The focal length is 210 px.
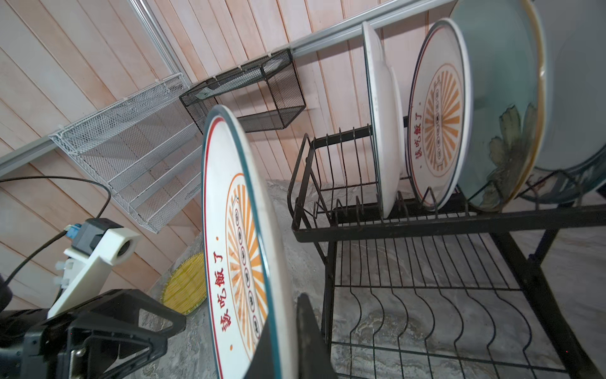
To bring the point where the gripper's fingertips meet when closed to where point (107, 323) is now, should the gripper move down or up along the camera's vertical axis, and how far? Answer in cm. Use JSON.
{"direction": "down", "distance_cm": 6.7}

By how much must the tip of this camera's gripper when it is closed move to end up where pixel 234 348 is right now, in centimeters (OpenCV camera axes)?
(-4.2, 7.2, 7.7)

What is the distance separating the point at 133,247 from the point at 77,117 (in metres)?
0.538

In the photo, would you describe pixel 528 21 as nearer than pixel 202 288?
Yes

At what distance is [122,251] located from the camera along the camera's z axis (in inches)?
9.12

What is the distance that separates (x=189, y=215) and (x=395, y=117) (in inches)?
31.16

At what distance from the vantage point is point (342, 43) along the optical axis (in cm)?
46.1

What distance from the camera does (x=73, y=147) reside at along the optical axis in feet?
1.587

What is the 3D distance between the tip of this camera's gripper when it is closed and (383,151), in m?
0.137

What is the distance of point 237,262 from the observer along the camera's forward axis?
17.9 centimetres

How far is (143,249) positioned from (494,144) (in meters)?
0.862

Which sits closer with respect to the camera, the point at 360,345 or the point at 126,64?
the point at 360,345

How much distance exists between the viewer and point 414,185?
29.3 centimetres

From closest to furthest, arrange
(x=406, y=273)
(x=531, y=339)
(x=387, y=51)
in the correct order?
1. (x=531, y=339)
2. (x=406, y=273)
3. (x=387, y=51)

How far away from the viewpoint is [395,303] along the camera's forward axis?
0.369 meters

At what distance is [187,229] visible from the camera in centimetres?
80.3

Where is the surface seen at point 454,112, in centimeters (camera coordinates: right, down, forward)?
(16.0, -6.6, 20.2)

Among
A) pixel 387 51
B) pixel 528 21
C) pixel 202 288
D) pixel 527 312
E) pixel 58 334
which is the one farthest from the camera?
pixel 202 288

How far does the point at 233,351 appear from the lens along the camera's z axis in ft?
0.564

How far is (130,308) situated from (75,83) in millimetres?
609

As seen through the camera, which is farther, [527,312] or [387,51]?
[387,51]

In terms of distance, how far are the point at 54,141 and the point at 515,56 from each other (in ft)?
2.463

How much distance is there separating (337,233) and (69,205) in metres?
0.703

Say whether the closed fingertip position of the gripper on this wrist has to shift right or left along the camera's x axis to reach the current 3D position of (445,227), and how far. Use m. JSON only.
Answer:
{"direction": "right", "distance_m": 0.143}

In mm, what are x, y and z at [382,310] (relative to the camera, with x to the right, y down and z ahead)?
(165, 202, 368)

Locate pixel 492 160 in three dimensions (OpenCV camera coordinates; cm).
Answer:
(19.2, -2.2, 19.8)

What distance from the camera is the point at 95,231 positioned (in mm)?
216
